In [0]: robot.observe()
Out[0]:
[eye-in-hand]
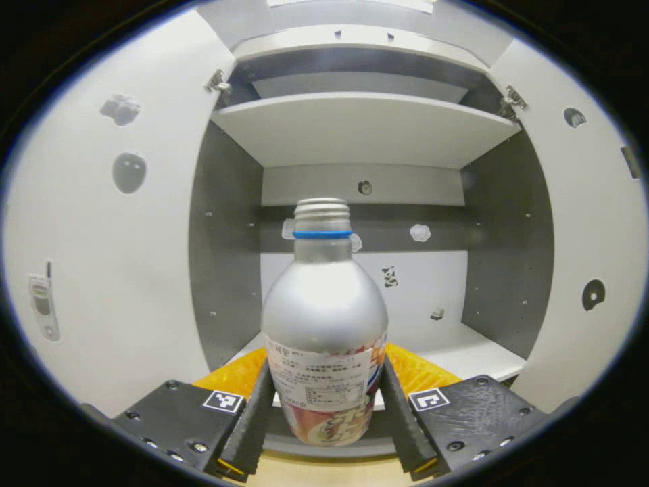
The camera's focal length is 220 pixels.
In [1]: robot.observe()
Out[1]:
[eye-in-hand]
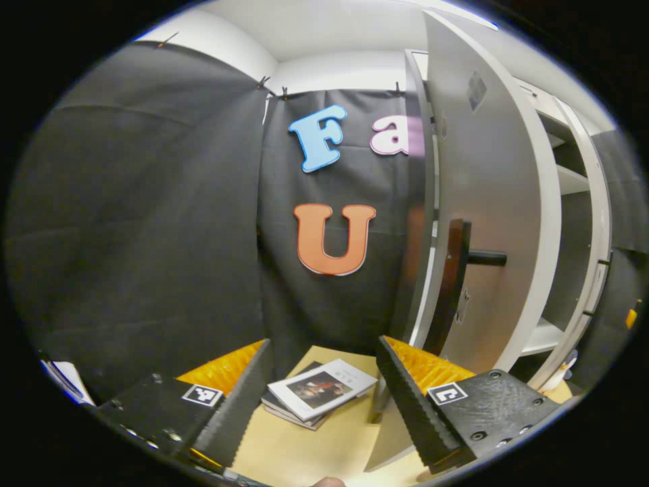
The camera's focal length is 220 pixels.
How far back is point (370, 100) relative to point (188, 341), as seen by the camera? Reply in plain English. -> The depth of point (370, 100) minus the depth of point (188, 341) comes out to 6.4 in.
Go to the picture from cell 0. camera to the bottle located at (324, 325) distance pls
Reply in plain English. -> The distance from the camera to the bottle located at (324, 325) comes out to 3.0 in.
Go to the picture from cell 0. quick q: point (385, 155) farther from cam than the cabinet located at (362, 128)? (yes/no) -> Yes
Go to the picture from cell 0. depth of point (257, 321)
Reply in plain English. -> The distance from the camera to point (257, 321) comes out to 16.5 in.
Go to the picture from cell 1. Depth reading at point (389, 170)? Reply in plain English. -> The depth at point (389, 170) is 28.6 in.
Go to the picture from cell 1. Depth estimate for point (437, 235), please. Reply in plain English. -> Point (437, 235) has a depth from the camera of 11.5 in.
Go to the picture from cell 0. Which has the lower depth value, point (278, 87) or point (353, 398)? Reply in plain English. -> From the camera's viewpoint, the closer of point (278, 87) and point (353, 398) is point (353, 398).
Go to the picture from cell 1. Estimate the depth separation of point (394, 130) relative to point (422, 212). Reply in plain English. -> The depth of point (394, 130) minus the depth of point (422, 212) comes out to 15.5 in.
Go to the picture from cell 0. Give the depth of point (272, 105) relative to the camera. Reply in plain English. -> The depth of point (272, 105) is 9.0 in.
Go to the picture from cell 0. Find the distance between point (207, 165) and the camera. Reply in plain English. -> The estimated depth of point (207, 165) from the camera is 9.6 in.
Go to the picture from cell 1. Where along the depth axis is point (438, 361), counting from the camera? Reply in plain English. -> Looking through the camera, point (438, 361) is about 3.5 in away.
